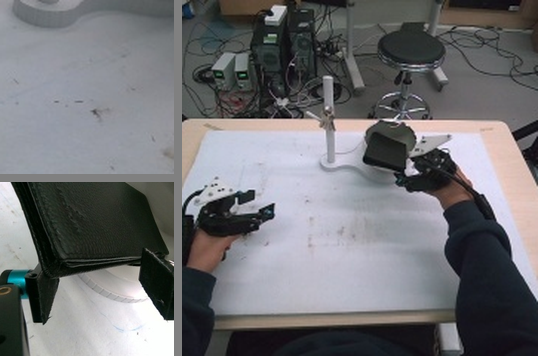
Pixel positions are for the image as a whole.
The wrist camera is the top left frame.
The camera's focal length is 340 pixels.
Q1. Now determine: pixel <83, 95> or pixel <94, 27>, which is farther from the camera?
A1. Pixel <94, 27>.

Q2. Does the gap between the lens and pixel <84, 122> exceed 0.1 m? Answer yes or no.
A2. Yes.

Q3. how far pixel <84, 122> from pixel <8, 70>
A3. 0.067 m.

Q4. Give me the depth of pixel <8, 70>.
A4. 0.232 m.

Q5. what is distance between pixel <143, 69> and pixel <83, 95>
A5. 0.065 m.

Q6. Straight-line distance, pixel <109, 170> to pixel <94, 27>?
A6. 0.160 m.

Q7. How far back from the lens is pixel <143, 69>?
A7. 0.270 m.

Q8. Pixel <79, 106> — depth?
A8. 0.219 m.

